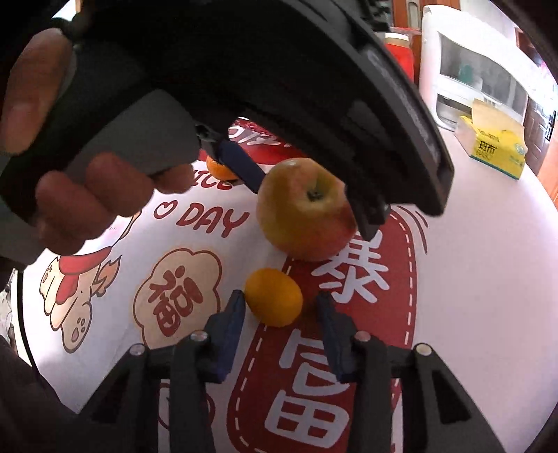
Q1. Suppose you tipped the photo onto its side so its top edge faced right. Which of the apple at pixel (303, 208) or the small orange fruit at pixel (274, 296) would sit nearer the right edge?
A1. The apple.

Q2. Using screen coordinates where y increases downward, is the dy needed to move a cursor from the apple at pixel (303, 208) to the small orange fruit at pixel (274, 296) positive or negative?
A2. Positive.

